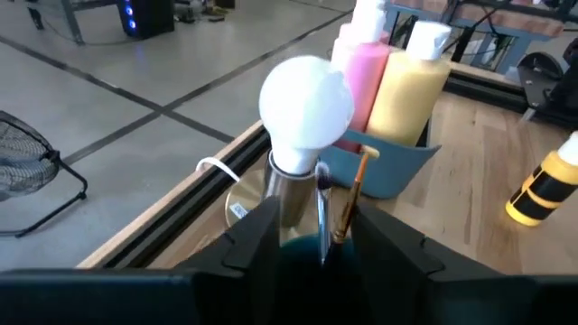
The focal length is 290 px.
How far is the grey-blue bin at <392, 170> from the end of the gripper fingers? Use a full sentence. From the fingertips, the distance to the grey-blue bin at <392, 170> comes to 182 mm.
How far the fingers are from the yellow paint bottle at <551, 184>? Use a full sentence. The gap from the gripper tips to the yellow paint bottle at <551, 184> is around 280 mm.
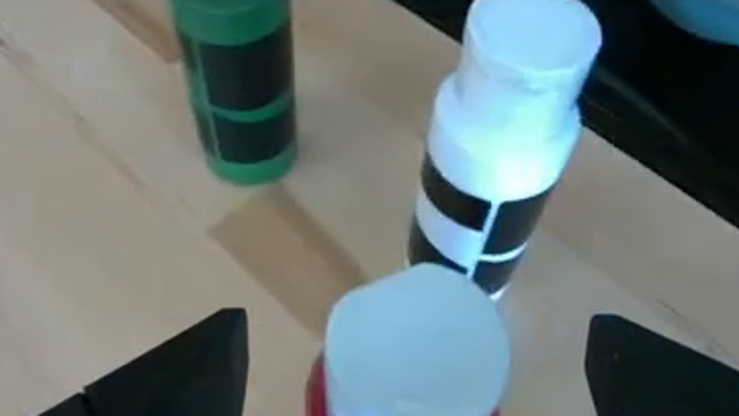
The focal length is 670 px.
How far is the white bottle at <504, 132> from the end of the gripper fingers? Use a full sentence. From the fingertips, the distance to the white bottle at <504, 132> comes to 55 mm.
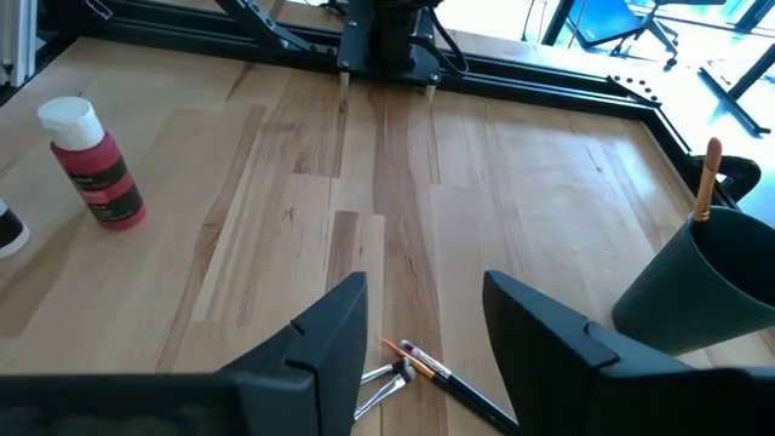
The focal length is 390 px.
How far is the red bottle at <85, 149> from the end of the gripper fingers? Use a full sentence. From the fingertips, the distance to the red bottle at <85, 149> comes to 252 mm.
